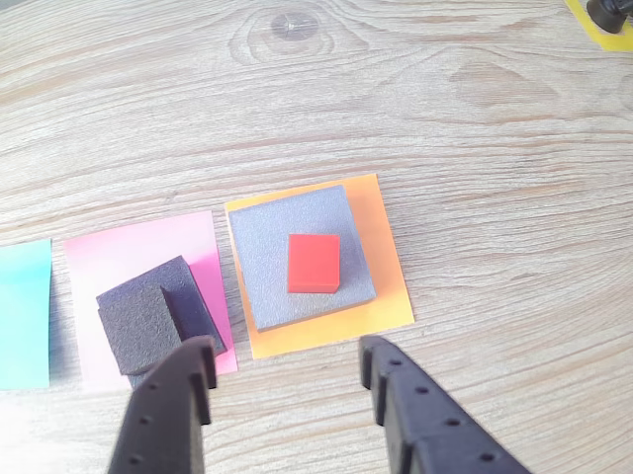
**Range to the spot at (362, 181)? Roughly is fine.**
I'd say 33 cm.

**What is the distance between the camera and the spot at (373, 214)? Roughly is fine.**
The depth is 32 cm.

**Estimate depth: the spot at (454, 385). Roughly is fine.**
28 cm or so.

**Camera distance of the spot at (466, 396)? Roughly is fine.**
28 cm from the camera.

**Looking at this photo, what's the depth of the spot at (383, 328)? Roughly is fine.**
Estimated at 29 cm.

